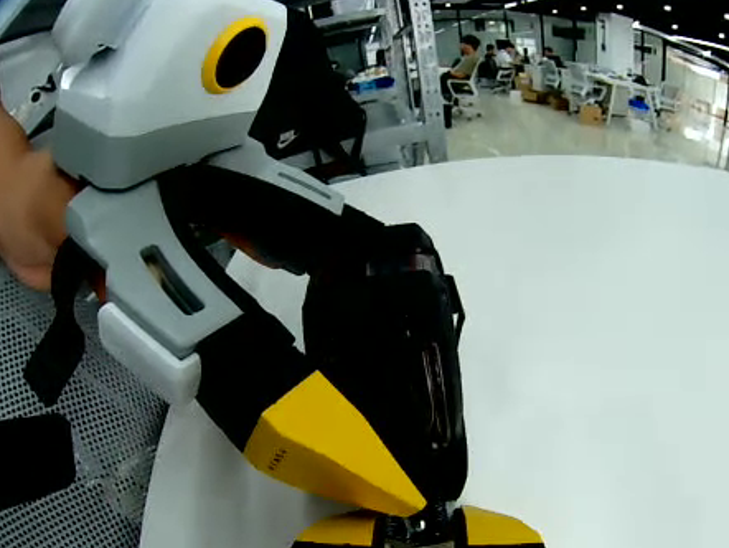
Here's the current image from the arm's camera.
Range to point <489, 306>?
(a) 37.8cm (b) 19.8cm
(b) 19.8cm
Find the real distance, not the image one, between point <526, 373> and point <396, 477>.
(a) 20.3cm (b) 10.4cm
(b) 10.4cm
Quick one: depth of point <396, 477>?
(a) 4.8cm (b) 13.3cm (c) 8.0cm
(c) 8.0cm
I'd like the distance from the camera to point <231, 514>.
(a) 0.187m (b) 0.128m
(b) 0.128m
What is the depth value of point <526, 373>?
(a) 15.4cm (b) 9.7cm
(a) 15.4cm
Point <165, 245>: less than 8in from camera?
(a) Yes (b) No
(a) Yes
